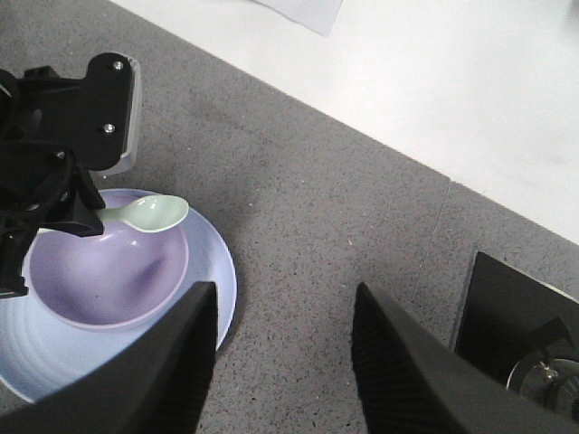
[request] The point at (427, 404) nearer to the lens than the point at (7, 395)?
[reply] yes
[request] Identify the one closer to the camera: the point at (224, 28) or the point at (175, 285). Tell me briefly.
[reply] It's the point at (175, 285).
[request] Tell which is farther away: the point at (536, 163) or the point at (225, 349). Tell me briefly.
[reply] Farther: the point at (536, 163)
